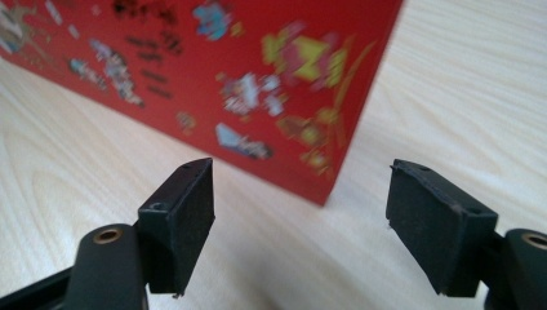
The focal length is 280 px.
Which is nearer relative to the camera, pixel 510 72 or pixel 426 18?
pixel 510 72

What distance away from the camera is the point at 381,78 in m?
0.20

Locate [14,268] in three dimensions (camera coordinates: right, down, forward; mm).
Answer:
(-112, 49, 121)

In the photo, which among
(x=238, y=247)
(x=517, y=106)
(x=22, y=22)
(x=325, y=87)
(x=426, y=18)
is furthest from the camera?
(x=426, y=18)

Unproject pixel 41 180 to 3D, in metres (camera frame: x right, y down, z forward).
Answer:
(-0.122, 0.013, 0.147)

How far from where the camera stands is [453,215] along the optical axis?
6.7 cm

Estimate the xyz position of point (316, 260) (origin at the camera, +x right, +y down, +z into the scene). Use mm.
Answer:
(20, 47, 125)

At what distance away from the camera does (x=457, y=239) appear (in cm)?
6.6

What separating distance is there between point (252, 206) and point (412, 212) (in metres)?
0.08

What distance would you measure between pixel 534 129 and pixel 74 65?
0.908 ft

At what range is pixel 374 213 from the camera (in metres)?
0.14

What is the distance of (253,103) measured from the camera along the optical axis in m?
0.11

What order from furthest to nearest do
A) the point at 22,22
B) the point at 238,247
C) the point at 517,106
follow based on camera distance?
1. the point at 517,106
2. the point at 22,22
3. the point at 238,247

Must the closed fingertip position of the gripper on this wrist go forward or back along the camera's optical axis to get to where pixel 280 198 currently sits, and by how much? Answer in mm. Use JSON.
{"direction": "forward", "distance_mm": 30}

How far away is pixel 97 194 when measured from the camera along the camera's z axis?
143 mm

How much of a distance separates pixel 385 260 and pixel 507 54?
0.20 m

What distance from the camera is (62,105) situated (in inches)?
6.99

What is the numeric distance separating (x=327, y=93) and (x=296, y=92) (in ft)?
0.04

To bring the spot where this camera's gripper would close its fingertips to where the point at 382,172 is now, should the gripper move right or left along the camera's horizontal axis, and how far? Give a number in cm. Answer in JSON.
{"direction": "right", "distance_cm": 5.1}

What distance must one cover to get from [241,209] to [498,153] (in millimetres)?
150

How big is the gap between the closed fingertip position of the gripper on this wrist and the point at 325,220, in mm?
39

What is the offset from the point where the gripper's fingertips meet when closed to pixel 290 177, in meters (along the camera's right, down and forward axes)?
(0.000, 0.004, 0.022)

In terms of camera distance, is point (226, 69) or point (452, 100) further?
point (452, 100)

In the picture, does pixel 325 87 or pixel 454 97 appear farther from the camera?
pixel 454 97

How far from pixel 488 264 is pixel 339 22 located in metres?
0.07

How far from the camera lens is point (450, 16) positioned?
24.4 cm

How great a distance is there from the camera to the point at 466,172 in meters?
0.15
